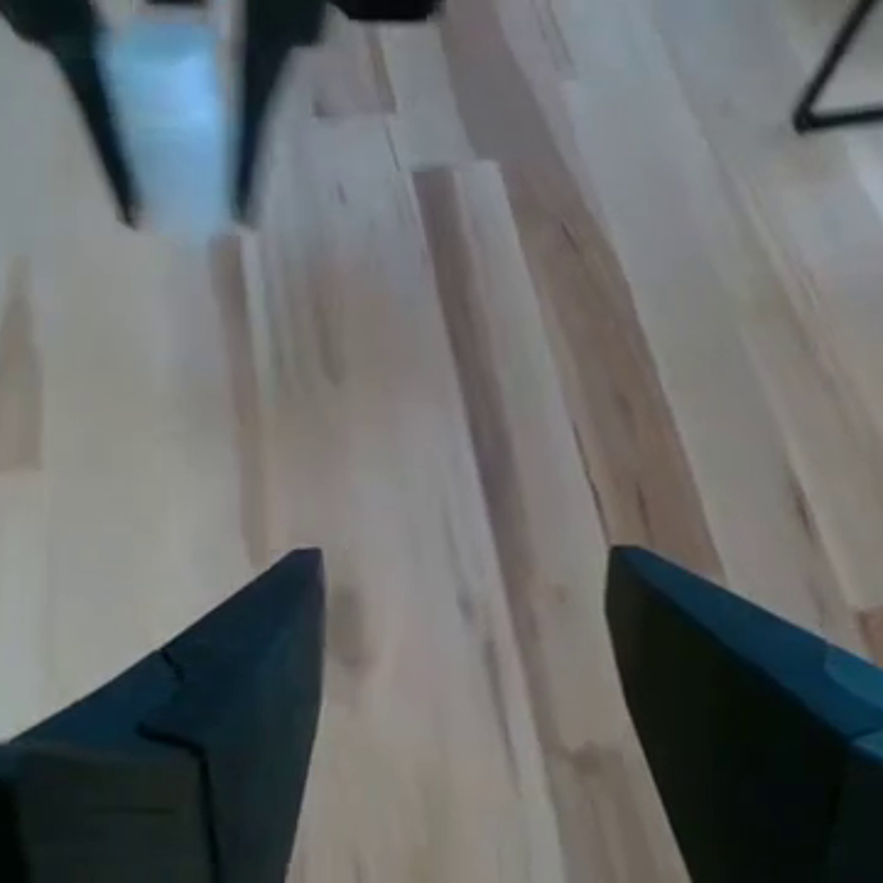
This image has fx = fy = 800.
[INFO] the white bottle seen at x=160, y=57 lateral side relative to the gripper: left
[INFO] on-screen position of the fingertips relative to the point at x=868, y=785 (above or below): above
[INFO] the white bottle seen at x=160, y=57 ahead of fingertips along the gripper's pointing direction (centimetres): 14.8
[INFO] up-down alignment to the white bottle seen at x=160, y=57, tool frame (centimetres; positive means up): 7.9
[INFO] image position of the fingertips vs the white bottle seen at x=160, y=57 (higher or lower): lower
